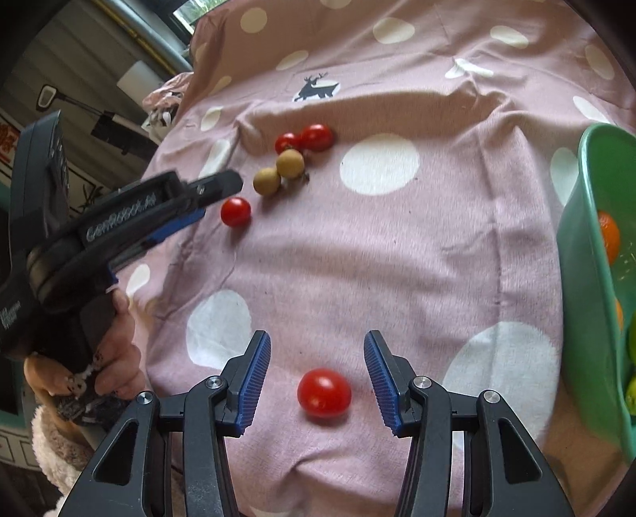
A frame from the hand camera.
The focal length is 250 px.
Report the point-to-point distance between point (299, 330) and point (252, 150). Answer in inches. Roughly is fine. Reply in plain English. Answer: Approximately 8 inches.
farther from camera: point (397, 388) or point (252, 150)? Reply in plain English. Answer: It would be point (252, 150).
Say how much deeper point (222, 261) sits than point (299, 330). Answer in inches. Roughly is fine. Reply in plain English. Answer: Just about 2 inches.
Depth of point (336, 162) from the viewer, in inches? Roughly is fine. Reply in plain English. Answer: Depth: 8 inches.
